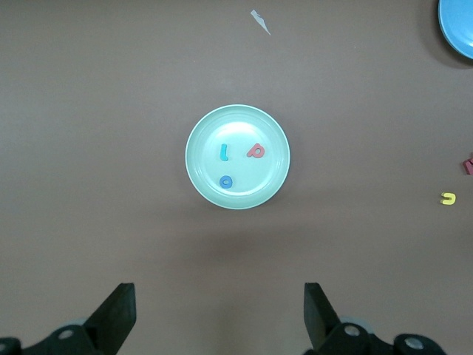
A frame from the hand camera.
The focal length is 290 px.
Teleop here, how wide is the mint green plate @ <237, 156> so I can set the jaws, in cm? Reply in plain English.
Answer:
The mint green plate @ <237, 156> has a width of 19.5 cm.
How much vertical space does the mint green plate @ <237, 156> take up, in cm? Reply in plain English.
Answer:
As it sits, the mint green plate @ <237, 156> is 2.2 cm tall.
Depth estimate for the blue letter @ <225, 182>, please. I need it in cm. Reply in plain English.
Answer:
In camera coordinates, the blue letter @ <225, 182> has a depth of 56.5 cm.
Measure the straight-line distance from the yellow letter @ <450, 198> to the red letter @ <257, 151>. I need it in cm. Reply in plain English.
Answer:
Straight-line distance, the yellow letter @ <450, 198> to the red letter @ <257, 151>: 39.5 cm.
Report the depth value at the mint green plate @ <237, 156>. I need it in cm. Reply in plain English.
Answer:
The distance from the camera to the mint green plate @ <237, 156> is 55.9 cm.
